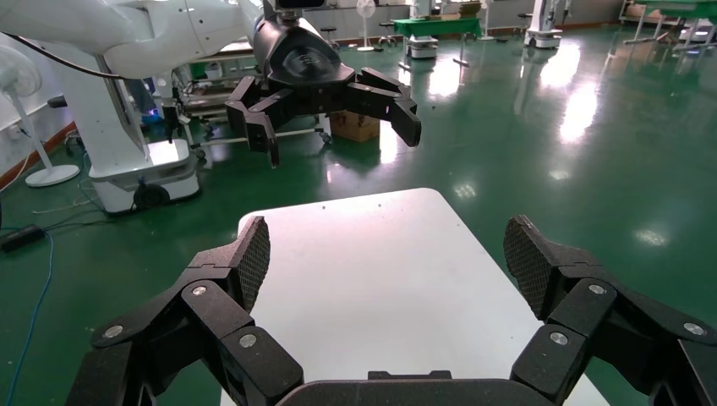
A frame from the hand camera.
Q1. I need to know: is the surface at (423, 182) nearer the camera than the surface at (210, 140) is? (yes/no)
A1. yes

Q2. Is the surface at (638, 87) or is the surface at (231, 163) the farther one from the camera?
A2. surface at (638, 87)

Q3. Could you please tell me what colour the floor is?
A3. Dark green

Q4. Camera distance of the table located at (372, 279)? Report lengths in m. Leave out the unit.
A4. 0.78

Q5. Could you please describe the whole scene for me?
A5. A black gripper is held open above an empty white tabletop, and a white robot arm with its own black gripper reaches in from the upper left. The room has a shiny floor that reflects the lights. Fans, other equipment and tables with green tops can be seen in the background.

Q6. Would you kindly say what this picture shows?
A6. It shows a view past a black gripper's open jaws towards a bare white tabletop, with another robot arm and gripper beyond it.

Q7. How far away does the surface at (150, 180) sit from the point where this was shot? Report lengths in m. Leave out the unit.
A7. 2.08

